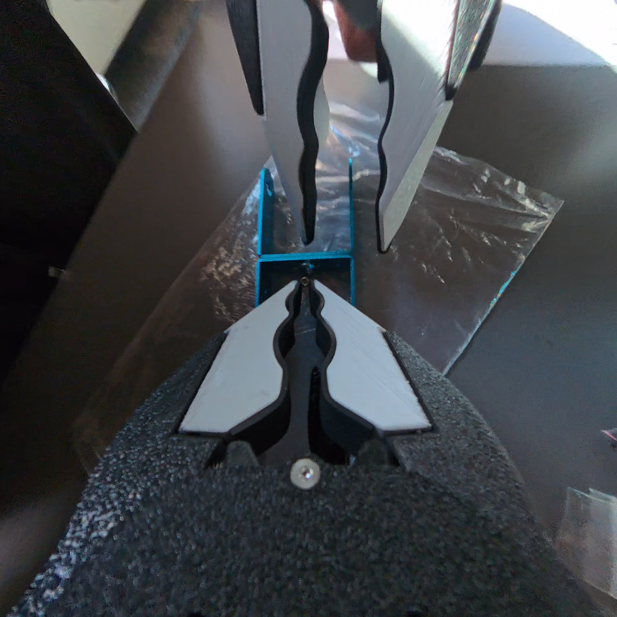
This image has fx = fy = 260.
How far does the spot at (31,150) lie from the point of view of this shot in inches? Roughly 6.8 inches.
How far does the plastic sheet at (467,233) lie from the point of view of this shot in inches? Roughly 6.3 inches.
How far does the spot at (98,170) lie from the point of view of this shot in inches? Roughly 8.4 inches.
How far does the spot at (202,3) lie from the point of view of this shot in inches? Roughly 8.8 inches.
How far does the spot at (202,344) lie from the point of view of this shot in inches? Roughly 6.9 inches.
